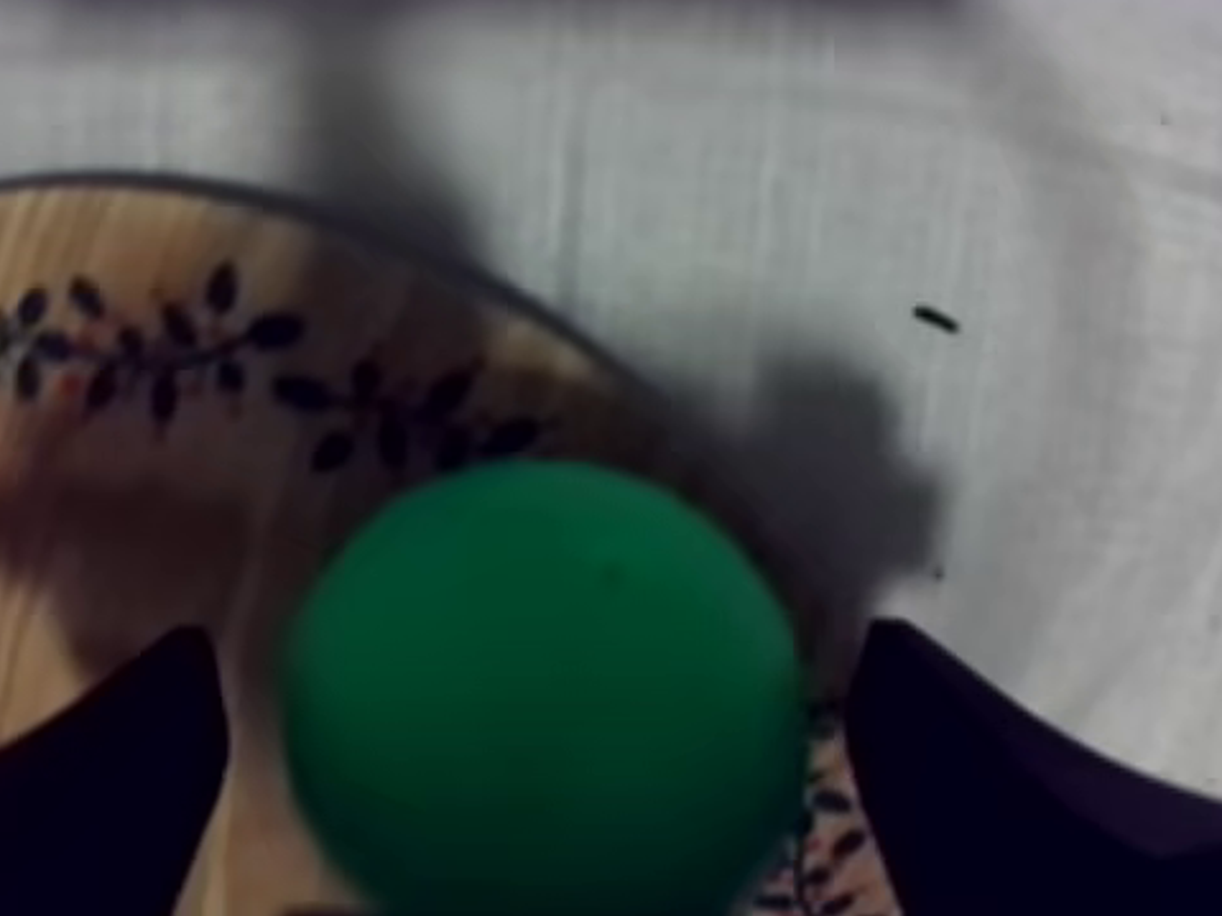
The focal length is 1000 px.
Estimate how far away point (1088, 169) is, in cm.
14.5
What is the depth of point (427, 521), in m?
0.106
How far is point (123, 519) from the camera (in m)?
0.149
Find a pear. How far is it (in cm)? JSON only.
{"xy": [547, 692], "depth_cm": 9.4}
